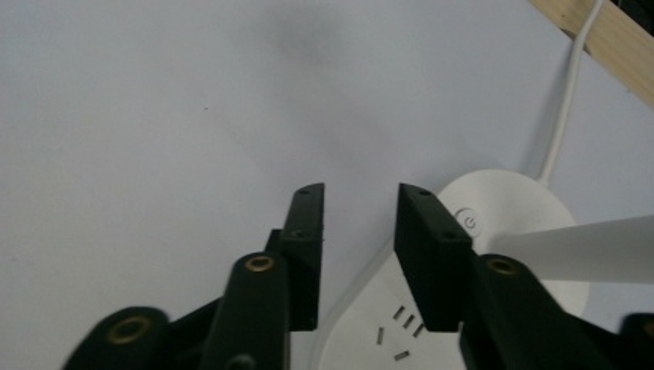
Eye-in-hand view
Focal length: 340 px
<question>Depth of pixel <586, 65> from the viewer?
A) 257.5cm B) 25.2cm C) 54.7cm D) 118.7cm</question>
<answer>B)</answer>
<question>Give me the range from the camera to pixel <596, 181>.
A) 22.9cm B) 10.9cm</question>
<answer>A)</answer>
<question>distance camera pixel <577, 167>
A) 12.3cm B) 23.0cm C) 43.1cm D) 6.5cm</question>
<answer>B)</answer>
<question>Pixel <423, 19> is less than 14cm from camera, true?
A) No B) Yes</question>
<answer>A)</answer>
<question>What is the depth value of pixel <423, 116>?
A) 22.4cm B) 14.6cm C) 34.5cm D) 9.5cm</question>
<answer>A)</answer>
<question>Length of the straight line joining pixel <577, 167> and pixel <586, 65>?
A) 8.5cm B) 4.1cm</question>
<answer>A)</answer>
